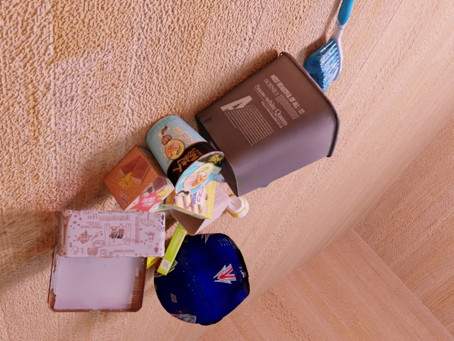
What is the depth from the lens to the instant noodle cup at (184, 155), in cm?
88.9
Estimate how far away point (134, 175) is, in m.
0.89
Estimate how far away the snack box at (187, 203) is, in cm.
106.9
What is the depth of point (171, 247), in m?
1.24
